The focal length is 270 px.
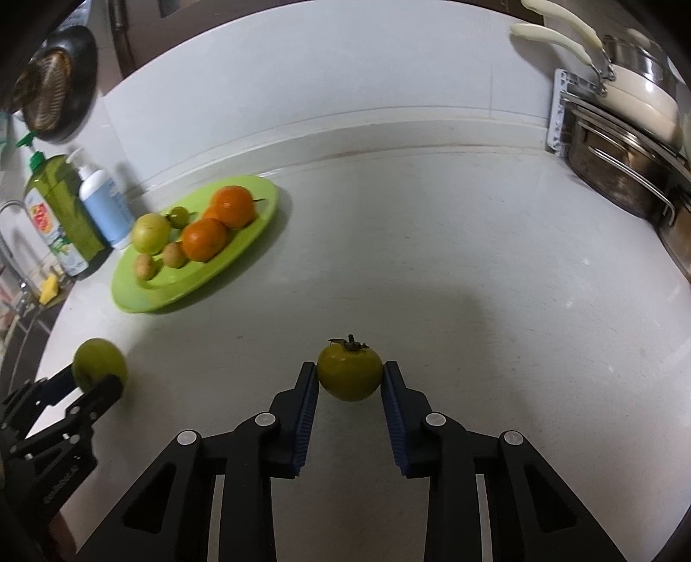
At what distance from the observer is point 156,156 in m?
0.295

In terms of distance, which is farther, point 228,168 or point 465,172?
point 228,168

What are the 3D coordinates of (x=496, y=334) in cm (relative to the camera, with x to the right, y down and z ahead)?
(9.1, 2.3, 14.5)

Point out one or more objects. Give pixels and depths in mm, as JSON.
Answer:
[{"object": "small green tomato", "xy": [350, 372], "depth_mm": 108}]

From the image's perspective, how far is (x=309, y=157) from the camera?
1.117 feet

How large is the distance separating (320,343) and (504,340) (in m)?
0.113

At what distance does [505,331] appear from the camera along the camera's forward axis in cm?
14.5

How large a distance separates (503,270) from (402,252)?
0.263 feet

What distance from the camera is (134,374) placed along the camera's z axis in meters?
0.159

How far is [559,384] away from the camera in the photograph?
11.5cm

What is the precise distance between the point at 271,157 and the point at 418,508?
409mm

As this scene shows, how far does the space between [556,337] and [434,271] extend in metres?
0.100

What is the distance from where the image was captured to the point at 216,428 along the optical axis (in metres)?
0.130

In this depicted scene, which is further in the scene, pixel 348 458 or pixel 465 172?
pixel 465 172

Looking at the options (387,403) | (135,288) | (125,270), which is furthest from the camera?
(125,270)

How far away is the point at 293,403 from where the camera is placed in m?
0.089

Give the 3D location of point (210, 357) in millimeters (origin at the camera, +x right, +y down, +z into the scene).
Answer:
(-96, 42, 163)

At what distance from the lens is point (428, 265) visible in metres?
0.189
